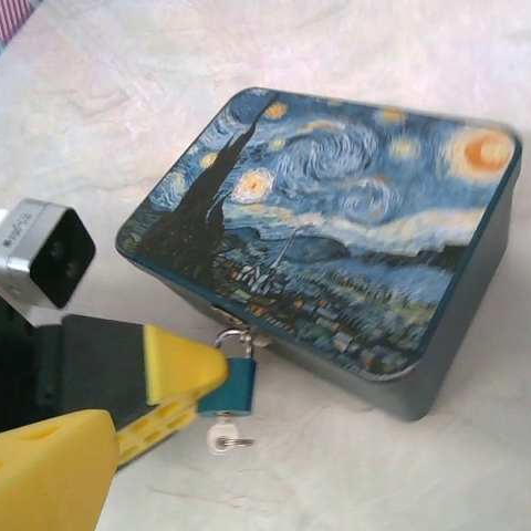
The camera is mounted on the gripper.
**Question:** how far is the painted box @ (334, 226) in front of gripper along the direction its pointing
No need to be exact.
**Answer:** Roughly 12 cm.

